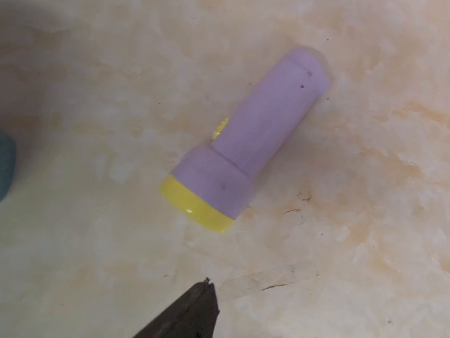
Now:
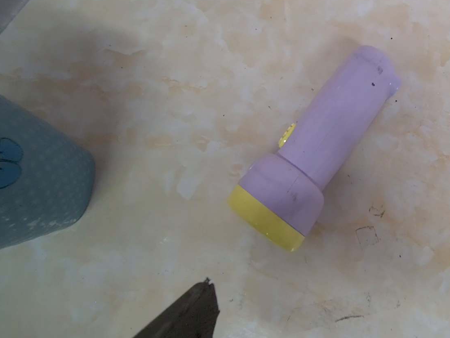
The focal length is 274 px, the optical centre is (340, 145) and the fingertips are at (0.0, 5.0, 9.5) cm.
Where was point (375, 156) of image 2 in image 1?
[306, 148]
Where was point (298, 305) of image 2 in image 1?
[229, 277]
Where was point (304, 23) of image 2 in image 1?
[245, 17]
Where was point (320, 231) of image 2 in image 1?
[251, 214]
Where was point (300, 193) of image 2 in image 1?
[230, 184]
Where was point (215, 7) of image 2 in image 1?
out of view
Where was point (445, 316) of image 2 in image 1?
[356, 282]
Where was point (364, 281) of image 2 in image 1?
[289, 255]
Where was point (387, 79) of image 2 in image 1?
[316, 82]
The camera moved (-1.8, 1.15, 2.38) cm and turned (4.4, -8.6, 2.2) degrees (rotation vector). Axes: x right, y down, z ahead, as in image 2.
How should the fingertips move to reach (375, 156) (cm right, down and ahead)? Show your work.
Same point in image 1: (306, 148)
Lens distortion: small
Without the rotation = (306, 148) rotated by (-4.4, 8.6, -2.2) degrees = (348, 170)
Parallax in x = 348 − 375 = -27 px
Pixels from centre = 348 − 340 = 8 px
Depth = (focal length × move right − pixels from centre × move ahead) ÷ parallax = (274 × (-1.8) − 8 × 2.38) ÷ (-27) = (-493.2 − 19.04) ÷ (-27) = -512.24 ÷ (-27) = 19.0 cm
Right of the camera = (x − centre x) × depth ÷ focal length = (375 − 340) × 19.0 ÷ 274 = 2.4 cm
Down from the camera = (y − centre y) × depth ÷ focal length = (156 − 145) × 19.0 ÷ 274 = 0.8 cm
From the fingertips = (right, down, depth) − fingertips = (2.4, 0.8, 19.0) − (0.0, 5.0, 9.5) = (2.4, -4.2, 9.5) cm
Between the fingers? no
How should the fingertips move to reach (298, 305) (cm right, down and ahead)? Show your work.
Same point in image 1: (229, 277)
Lens distortion: small
Without the rotation = (229, 277) rotated by (-4.4, 8.6, -2.2) degrees = (276, 300)
Parallax in x = 276 − 298 = -22 px
Pixels from centre = 276 − 340 = -64 px
Depth = (focal length × move right − pixels from centre × move ahead) ÷ parallax = (274 × (-1.8) − (-64) × 2.38) ÷ (-22) = (-493.2 − (-152.32)) ÷ (-22) = -340.88 ÷ (-22) = 15.5 cm
Right of the camera ≈ -2.4 cm
Down from the camera ≈ 8.5 cm
From the fingertips = (right, down, depth) − fingertips = (-2.4, 8.5, 15.5) − (0.0, 5.0, 9.5) = (-2.4, 3.5, 6.0) cm
Between the fingers? no
